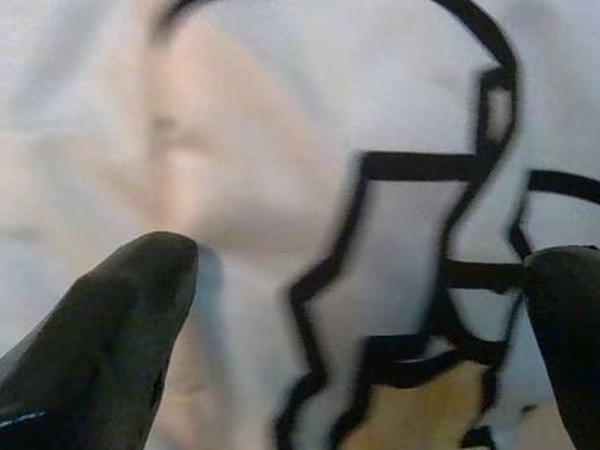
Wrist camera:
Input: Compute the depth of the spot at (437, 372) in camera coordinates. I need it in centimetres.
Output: 11.9 centimetres
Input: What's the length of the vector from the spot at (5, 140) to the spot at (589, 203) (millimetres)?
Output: 136 millimetres
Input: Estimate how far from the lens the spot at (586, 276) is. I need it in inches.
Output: 3.2 inches
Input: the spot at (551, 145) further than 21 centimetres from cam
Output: no
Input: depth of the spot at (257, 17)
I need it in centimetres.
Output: 9.9 centimetres
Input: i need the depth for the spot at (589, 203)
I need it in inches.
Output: 5.1 inches
